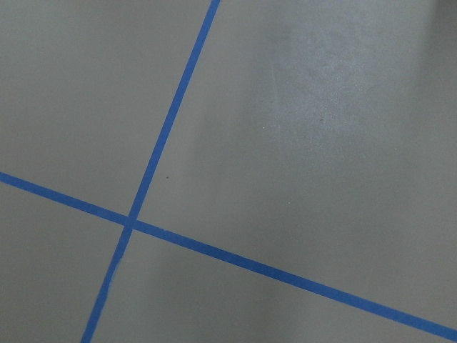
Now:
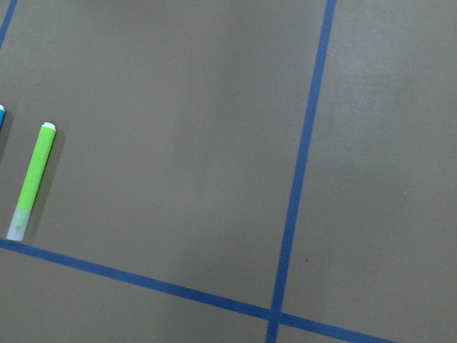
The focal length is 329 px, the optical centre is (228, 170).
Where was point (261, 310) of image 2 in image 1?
[119, 216]
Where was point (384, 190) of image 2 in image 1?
[245, 124]
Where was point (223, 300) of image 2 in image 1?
[88, 205]
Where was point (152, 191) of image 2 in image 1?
[43, 104]
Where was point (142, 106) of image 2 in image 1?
[48, 26]
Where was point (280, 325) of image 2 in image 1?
[133, 230]
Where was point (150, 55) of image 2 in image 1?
out of view
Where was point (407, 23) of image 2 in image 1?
out of view
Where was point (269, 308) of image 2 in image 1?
[127, 215]
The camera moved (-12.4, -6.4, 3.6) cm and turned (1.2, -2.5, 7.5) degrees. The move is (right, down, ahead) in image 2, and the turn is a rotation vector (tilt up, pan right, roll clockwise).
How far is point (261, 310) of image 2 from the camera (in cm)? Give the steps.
Match in image 1: (119, 216)
Lens distortion: small
With the camera's turn undone = (119, 216) rotated by (-1.2, 2.5, -7.5) degrees = (142, 235)
Disparity in x = 142 − 261 = -119 px
Pixels from centre = 142 − 228 = -86 px
Depth = (focal length × move right − pixels from centre × move ahead) ÷ disparity = (329 × (-12.4) − (-86) × 3.6) ÷ (-119) = (-4079.6 − (-309.6)) ÷ (-119) = -3770 ÷ (-119) = 31.7 cm
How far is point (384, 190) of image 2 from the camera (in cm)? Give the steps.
Match in image 1: (245, 124)
Lens distortion: small
With the camera's turn undone = (245, 124) rotated by (-1.2, 2.5, -7.5) degrees = (254, 128)
Disparity in x = 254 − 384 = -130 px
Pixels from centre = 254 − 228 = 26 px
Depth = (focal length × move right − pixels from centre × move ahead) ÷ disparity = (329 × (-12.4) − 26 × 3.6) ÷ (-130) = (-4079.6 − 93.6) ÷ (-130) = -4173.2 ÷ (-130) = 32.1 cm
